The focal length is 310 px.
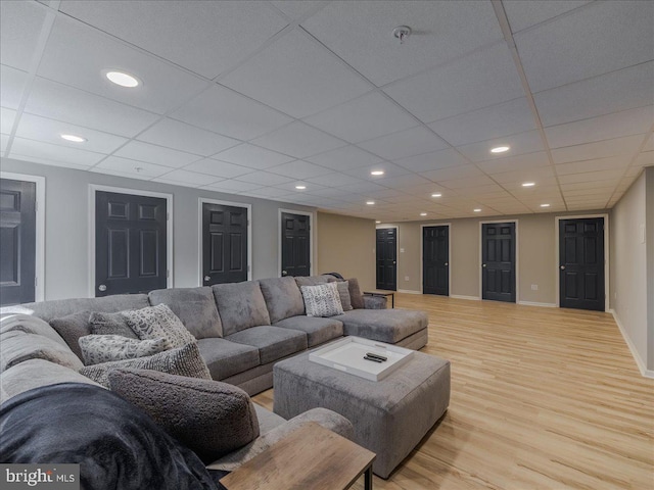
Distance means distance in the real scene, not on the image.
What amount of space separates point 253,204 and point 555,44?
4778mm

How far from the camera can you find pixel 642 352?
3471mm

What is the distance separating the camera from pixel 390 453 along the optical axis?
1772 millimetres

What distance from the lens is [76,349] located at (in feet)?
6.33

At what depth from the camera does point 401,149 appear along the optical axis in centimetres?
278

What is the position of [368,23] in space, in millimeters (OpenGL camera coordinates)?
(170, 908, -1253)

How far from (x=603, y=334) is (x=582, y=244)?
9.26 ft

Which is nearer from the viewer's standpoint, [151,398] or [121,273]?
[151,398]

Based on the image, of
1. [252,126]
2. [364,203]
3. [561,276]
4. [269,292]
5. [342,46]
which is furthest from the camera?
[561,276]

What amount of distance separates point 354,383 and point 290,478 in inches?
44.1

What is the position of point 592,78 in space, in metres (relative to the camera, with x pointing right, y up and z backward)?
(1.39, 0.87, -1.60)

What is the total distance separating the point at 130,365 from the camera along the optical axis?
1299mm

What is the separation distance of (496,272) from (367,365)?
7.05m

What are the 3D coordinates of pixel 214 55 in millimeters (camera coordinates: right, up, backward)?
(-542, 909, -1464)

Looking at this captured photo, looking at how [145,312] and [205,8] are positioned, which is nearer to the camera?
[205,8]

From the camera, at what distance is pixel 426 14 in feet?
3.93

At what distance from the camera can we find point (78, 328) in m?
2.01

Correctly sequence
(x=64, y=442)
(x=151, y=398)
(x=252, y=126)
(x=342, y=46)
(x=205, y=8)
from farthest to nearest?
(x=252, y=126) → (x=342, y=46) → (x=205, y=8) → (x=151, y=398) → (x=64, y=442)

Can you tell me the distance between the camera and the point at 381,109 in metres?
2.02

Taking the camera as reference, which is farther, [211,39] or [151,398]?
[211,39]

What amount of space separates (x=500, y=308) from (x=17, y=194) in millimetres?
8385

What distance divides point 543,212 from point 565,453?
6.71m

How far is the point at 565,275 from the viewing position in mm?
7027
